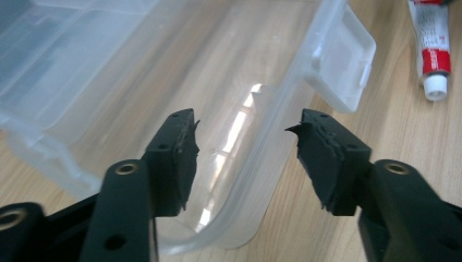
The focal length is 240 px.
the lid @ (435, 82) estimated length:
22 mm
